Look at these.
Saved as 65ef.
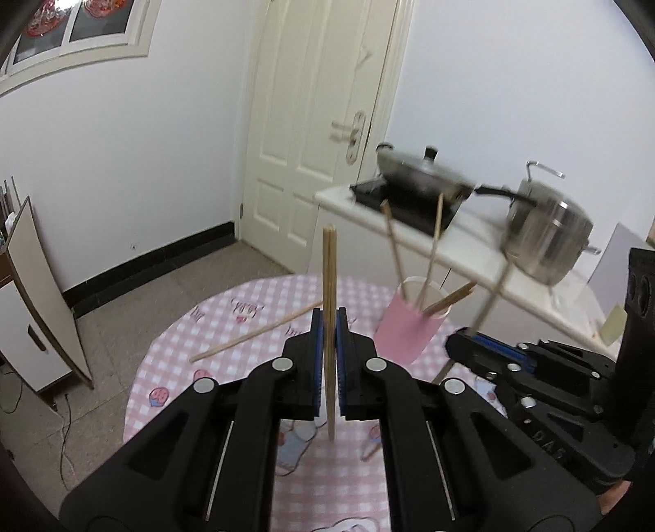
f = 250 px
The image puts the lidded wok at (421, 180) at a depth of 611 millimetres.
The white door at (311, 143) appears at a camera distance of 1203 millimetres.
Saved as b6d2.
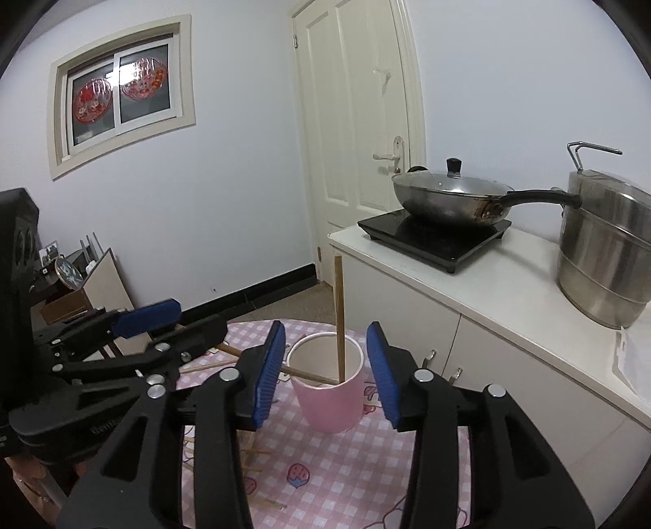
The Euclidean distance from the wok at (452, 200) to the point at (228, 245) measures 1450 millimetres.
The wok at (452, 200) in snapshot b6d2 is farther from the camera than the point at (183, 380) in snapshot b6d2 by 96 millimetres.
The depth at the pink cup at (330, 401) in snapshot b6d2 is 223 millimetres.
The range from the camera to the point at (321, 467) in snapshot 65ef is 201 millimetres.
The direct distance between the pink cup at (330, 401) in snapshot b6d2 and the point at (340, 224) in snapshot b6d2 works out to 1345 millimetres.
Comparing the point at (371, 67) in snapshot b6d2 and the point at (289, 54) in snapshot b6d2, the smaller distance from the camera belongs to the point at (371, 67) in snapshot b6d2.
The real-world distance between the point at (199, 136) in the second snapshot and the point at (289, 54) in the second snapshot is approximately 836 millimetres.
